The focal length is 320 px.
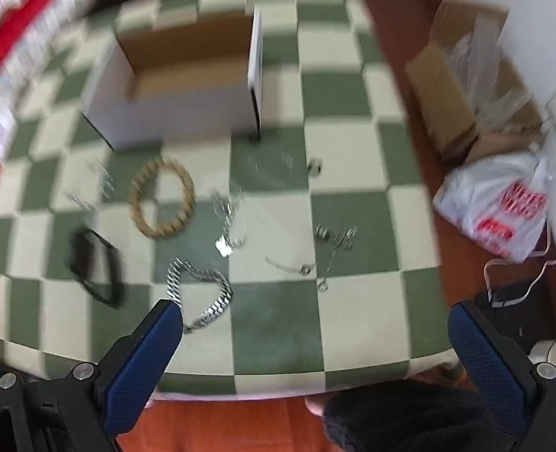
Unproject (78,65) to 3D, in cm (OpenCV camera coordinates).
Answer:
(-33.5, -25.2, 39.3)

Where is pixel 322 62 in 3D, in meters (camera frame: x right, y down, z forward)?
(0.050, -0.201, 0.349)

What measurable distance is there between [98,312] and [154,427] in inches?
21.66

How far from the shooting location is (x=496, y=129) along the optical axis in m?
0.645

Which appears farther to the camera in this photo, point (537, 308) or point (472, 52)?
point (472, 52)

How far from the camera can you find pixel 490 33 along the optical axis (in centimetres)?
61.7

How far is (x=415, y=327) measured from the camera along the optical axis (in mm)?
255

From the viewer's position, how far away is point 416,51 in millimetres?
931

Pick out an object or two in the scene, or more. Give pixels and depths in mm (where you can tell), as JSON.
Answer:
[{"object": "wooden bead bracelet", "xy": [162, 202]}, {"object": "checkered table", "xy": [276, 325], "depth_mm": 266}, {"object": "black band", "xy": [94, 266]}, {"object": "silver chain bracelet", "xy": [204, 289]}, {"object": "open cardboard box", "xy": [174, 109], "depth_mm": 280}, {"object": "white plastic bag", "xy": [498, 207], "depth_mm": 576}]

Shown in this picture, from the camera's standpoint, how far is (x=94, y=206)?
31.3 cm

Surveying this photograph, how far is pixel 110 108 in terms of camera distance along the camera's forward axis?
269mm

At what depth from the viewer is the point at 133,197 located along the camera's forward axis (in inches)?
12.23

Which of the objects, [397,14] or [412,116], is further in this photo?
[397,14]

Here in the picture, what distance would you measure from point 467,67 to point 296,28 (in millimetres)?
649

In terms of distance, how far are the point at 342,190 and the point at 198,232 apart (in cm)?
14.3

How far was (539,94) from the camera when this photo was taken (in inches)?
22.61

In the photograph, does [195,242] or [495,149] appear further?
[495,149]

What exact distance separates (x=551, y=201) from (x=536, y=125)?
0.689ft
